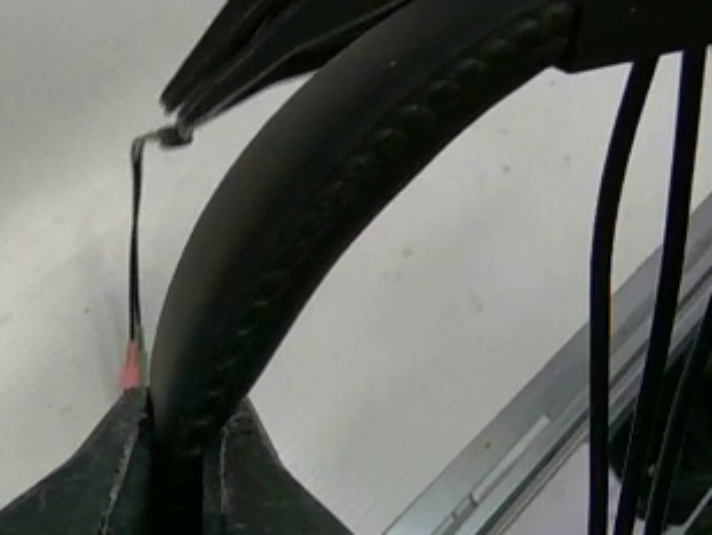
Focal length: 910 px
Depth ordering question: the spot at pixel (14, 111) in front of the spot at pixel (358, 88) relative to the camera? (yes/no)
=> No
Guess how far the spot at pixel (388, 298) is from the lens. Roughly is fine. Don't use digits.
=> Five hundred thirty millimetres
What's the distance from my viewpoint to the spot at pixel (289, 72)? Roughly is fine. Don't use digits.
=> Two hundred fifty-one millimetres
